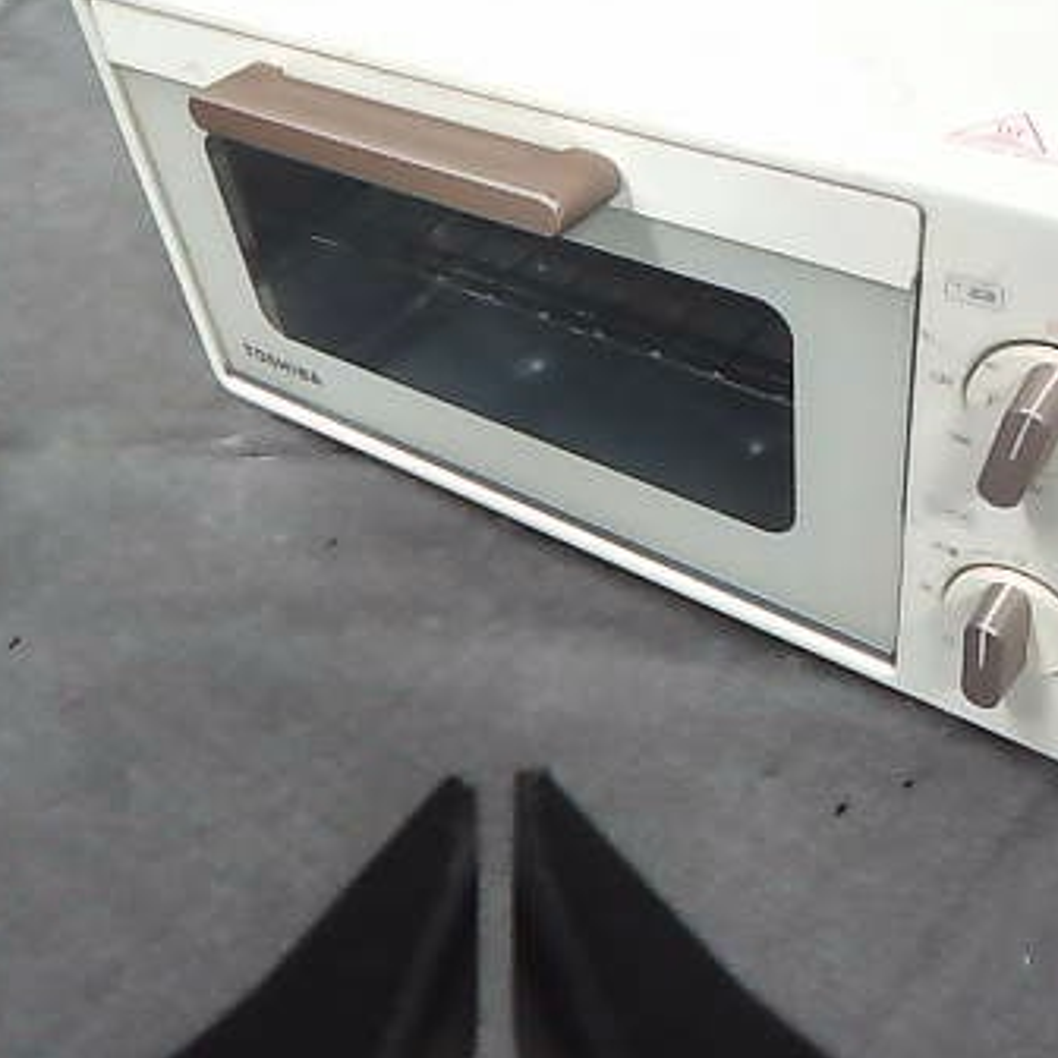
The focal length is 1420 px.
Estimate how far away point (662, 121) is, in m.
0.351
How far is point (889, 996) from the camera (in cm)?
38.9
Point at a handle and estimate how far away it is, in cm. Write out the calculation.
Location: (514, 184)
Edge pixels: (391, 191), (412, 112)
Size in the image = sqrt((412 - 391)**2 + (191 - 112)**2) = 82 px
Actual size ~ 2.3 cm
Distance from the camera = focal length * actual size / size in the image = 1420 * 2.3 / 82 = 39.8 cm
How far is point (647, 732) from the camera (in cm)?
46.2
